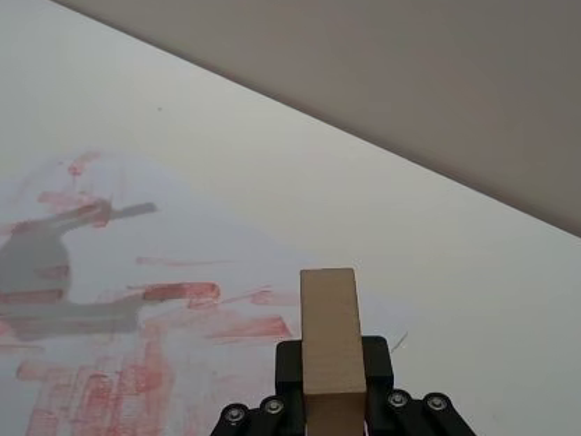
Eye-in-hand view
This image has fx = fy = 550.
### Camera-to-stamp @ (330, 347) range?
15.5 centimetres.

### Checking: how far is the stamp @ (330, 347) from point (372, 288)?
15.8 centimetres.

### How far does point (435, 242) lie from the point of view of this shot?
34.2 centimetres.

### Answer this for the image: point (451, 122) closer to the camera than point (372, 288)? Reply YES or NO.
NO.

### What's the extra depth of point (49, 287) beyond point (471, 411)?
5.4 centimetres.

### Point (471, 411) and point (451, 122): distance?
21.7 centimetres.

### please estimate depth for point (516, 368)
26.9 centimetres.

### Estimate the distance from the camera to point (175, 288).
30.4 centimetres.

